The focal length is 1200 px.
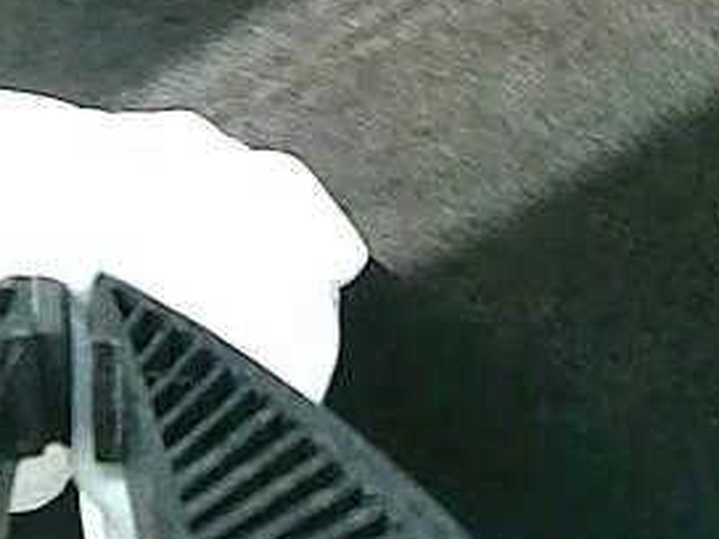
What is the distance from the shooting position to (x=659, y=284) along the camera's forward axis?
0.316 metres

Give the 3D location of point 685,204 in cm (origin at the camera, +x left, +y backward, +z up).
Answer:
(-8.1, -31.8, 1.7)

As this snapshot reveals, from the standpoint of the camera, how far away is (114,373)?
0.387 feet

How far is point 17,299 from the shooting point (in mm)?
129

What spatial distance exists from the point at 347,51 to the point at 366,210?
0.140 feet

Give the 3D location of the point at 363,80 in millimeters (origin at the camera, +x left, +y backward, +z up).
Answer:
(-1, -317, 50)

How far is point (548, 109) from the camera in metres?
0.319

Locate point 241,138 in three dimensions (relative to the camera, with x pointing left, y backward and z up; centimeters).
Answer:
(3.0, -31.3, 3.4)

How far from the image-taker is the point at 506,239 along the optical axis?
0.315 meters

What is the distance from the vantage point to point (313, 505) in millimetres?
99

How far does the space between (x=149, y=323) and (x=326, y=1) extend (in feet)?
0.679

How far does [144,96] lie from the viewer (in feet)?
1.030

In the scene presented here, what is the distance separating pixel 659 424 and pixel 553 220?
0.178 ft

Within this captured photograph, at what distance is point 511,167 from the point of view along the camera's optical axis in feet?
1.040

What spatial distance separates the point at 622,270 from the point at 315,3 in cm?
10.3

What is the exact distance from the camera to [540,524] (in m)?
0.309

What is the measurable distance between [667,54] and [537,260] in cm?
6.4
